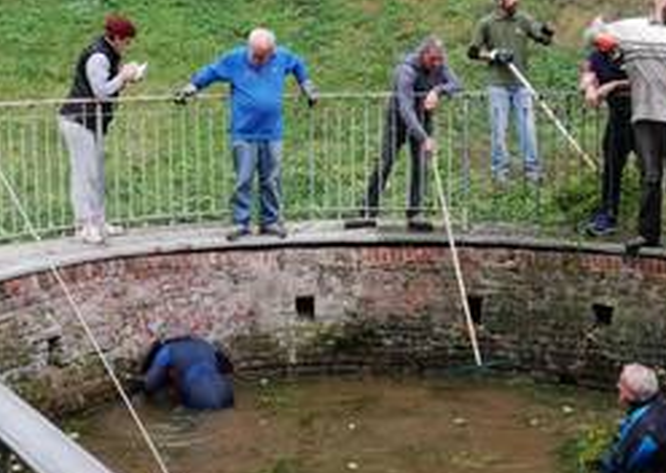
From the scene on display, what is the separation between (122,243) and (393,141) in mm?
2634

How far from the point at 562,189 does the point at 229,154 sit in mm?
3204

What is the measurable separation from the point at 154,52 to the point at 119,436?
988 cm

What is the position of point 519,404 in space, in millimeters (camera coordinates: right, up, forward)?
(1535, -1383, 10422)

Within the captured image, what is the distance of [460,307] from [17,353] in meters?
3.95

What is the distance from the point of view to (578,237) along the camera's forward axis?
36.4 ft

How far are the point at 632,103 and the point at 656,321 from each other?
70.7 inches

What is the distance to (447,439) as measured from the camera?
9563 mm

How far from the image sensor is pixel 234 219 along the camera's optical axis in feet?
37.6

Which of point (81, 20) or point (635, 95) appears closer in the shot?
point (635, 95)

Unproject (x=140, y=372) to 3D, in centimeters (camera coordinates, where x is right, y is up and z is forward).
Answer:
(-164, -116, 1077)

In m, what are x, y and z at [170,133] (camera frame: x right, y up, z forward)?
(-1.56, 0.99, 12.13)

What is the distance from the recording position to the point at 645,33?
9954 millimetres

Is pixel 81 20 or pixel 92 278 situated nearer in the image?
pixel 92 278

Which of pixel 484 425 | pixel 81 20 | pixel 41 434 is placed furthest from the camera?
pixel 81 20

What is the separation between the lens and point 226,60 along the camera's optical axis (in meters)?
10.9

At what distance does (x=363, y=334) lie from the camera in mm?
11513

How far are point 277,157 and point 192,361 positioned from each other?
2157mm

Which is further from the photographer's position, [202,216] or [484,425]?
[202,216]

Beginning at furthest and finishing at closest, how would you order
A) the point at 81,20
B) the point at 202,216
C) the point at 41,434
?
the point at 81,20 > the point at 202,216 > the point at 41,434

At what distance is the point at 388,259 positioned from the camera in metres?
11.4

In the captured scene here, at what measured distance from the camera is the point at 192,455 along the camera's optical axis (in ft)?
30.1

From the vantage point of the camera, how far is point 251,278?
443 inches
